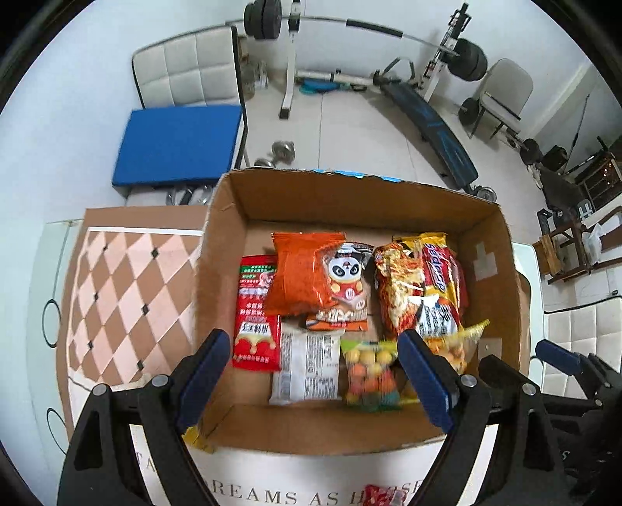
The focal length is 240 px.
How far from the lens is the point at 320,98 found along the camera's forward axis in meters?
1.462

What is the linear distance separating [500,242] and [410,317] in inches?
6.29

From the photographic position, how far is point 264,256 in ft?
0.959

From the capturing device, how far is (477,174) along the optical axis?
49.84 inches

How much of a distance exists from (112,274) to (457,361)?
49.8cm

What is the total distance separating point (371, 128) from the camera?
1398 mm

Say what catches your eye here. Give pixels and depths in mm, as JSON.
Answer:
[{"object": "cardboard box", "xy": [501, 256], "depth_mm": 240}]

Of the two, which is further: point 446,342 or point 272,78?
point 272,78

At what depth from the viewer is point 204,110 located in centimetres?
62.2

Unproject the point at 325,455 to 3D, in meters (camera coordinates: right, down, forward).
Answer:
(0.010, 0.155, 0.148)

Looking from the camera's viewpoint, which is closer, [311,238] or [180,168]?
[311,238]

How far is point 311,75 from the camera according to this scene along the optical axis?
1.375 m

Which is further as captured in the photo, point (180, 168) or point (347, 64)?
point (347, 64)

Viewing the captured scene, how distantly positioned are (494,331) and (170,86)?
1.083 metres

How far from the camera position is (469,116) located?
143.2cm

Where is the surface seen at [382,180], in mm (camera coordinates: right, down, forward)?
(69, -83, 222)

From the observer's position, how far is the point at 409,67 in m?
1.240

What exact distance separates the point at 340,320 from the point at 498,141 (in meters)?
2.523
